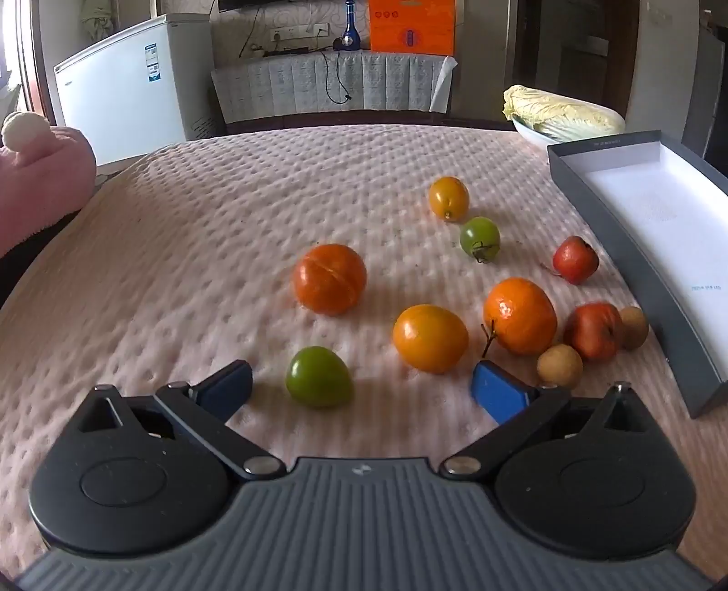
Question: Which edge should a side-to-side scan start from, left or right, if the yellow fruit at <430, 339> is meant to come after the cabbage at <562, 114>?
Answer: right

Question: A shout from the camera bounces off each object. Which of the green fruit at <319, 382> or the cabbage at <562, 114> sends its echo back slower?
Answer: the cabbage

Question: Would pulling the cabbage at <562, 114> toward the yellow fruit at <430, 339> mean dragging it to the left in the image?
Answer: yes

